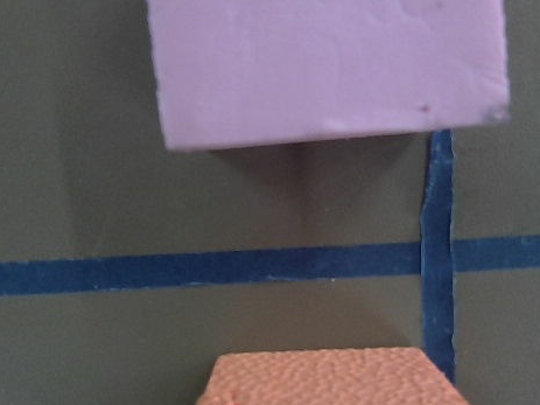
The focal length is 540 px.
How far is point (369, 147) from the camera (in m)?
0.157
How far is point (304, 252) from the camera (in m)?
0.159
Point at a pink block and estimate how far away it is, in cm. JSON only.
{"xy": [296, 33], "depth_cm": 9.5}
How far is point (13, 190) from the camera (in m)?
0.154
